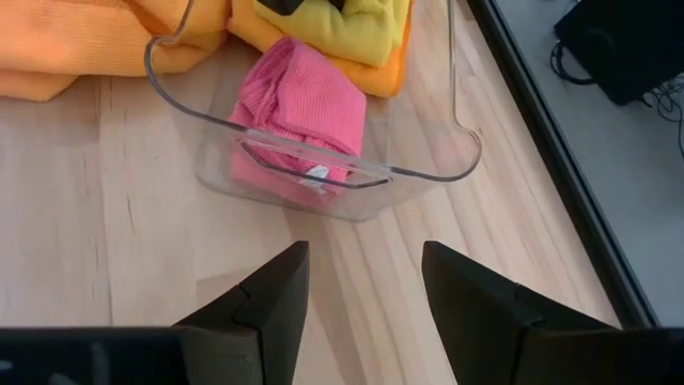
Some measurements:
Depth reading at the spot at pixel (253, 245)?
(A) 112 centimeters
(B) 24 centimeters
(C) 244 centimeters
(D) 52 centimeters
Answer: B
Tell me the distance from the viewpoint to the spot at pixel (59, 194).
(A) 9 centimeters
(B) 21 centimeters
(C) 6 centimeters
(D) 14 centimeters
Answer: B
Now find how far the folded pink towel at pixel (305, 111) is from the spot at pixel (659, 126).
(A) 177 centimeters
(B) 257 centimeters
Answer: B
